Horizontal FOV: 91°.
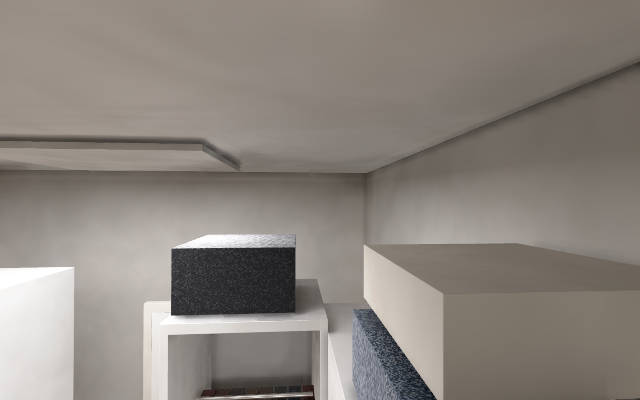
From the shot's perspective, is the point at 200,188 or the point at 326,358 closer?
the point at 326,358

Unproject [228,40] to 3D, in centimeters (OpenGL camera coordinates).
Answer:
(-15.2, 26.5, -51.9)

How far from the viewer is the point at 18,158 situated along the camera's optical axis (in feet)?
5.18

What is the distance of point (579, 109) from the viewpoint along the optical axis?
0.72 m

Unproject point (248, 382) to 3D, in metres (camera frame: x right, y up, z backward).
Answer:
(-0.388, -0.990, -1.699)

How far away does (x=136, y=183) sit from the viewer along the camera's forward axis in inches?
106.59

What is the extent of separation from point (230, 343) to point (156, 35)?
1.60 meters

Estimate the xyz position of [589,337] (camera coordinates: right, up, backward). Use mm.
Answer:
(342, -174, -397)

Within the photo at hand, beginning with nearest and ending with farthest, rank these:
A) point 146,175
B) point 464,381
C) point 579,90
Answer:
point 464,381 → point 579,90 → point 146,175

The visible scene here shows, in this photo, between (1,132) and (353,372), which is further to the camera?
(1,132)

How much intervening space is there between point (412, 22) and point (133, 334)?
3.17 meters

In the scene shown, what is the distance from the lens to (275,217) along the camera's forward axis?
2.80m

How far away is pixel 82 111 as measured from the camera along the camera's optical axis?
0.93 meters

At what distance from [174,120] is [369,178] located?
1967mm

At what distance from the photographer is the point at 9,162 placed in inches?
84.32

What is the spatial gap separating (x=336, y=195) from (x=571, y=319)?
8.068 ft

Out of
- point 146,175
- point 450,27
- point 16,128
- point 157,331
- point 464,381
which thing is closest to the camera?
point 464,381

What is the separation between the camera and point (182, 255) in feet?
3.82

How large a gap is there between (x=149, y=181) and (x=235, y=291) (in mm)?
1992

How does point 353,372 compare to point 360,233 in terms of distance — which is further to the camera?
point 360,233

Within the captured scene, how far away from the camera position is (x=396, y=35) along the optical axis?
0.50 m

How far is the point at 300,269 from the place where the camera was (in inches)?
110.69

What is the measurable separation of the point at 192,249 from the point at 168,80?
0.67 m
